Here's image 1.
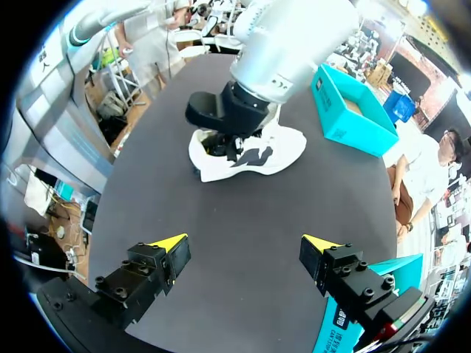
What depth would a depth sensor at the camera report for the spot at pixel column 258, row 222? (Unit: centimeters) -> approximately 32.5 centimeters
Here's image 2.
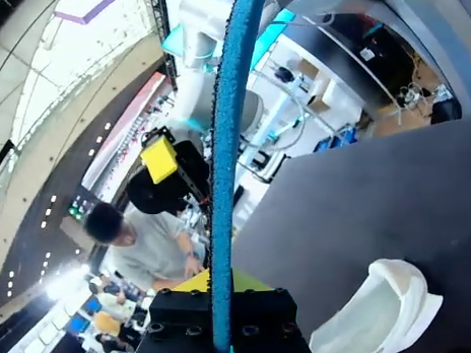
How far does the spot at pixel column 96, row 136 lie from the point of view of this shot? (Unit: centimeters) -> approximately 556.1 centimeters
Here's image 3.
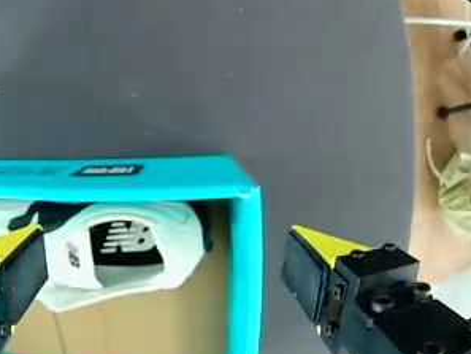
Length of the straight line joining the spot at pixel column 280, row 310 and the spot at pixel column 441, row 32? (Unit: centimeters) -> approximately 135.2 centimeters
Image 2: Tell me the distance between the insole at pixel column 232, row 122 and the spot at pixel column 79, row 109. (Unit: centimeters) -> approximately 644.1 centimeters
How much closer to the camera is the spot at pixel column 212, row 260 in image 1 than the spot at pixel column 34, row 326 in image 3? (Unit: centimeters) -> 6.8 centimeters
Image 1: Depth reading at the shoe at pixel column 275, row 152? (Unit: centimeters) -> approximately 34.0 centimeters
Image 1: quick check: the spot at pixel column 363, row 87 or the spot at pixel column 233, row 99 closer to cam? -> the spot at pixel column 233, row 99
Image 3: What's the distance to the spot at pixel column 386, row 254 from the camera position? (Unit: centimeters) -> approximately 8.9 centimeters
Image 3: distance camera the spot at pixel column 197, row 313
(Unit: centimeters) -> approximately 37.3 centimeters
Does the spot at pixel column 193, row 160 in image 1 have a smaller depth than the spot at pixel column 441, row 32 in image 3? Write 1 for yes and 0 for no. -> 1
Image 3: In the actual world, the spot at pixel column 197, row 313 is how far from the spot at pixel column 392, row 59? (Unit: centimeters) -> approximately 37.0 centimeters
